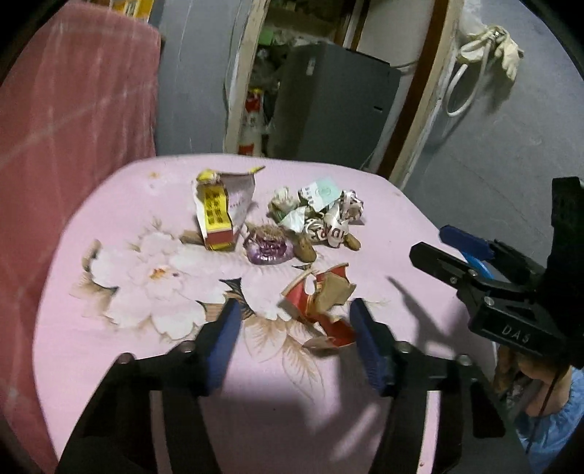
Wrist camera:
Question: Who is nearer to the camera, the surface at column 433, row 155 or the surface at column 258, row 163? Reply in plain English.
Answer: The surface at column 258, row 163, it seems.

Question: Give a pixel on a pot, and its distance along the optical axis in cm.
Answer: This photo doesn't show any pot.

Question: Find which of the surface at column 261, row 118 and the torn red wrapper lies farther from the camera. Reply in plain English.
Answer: The surface at column 261, row 118, it's more distant.

